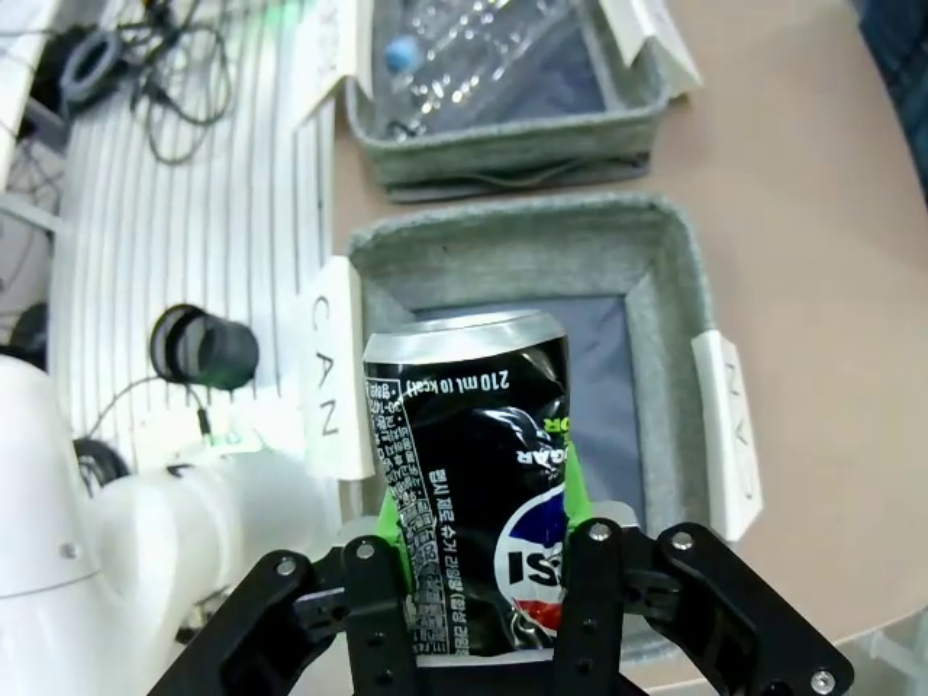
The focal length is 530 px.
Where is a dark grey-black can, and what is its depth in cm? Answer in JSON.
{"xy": [473, 466], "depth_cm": 10.9}
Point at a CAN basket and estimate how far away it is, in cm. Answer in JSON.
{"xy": [672, 297], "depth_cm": 34.5}
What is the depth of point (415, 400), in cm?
10.8
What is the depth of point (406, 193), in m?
0.405
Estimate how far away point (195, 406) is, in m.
0.556
